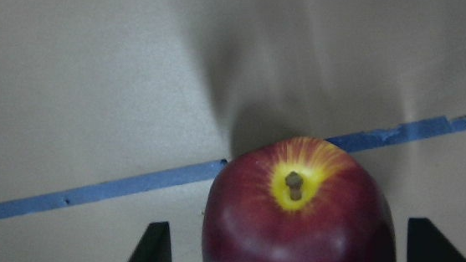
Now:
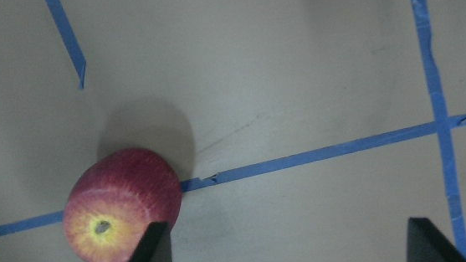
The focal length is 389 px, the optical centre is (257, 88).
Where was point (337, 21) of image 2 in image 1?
out of view
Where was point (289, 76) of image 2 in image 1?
out of view
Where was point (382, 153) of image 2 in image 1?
out of view
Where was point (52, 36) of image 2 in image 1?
out of view
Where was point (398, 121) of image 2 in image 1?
out of view
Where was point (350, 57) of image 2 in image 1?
out of view
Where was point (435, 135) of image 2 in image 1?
out of view
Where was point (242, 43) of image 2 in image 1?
out of view
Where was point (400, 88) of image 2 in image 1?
out of view
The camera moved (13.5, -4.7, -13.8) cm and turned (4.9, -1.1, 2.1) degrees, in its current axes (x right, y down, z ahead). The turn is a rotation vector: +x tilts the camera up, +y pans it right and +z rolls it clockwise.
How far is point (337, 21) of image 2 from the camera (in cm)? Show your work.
Same point in image 1: out of view, so can't triangulate
Depth ≈ 26.5 cm
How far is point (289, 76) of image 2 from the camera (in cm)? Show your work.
Same point in image 1: out of view, so can't triangulate
Depth ≈ 27.9 cm
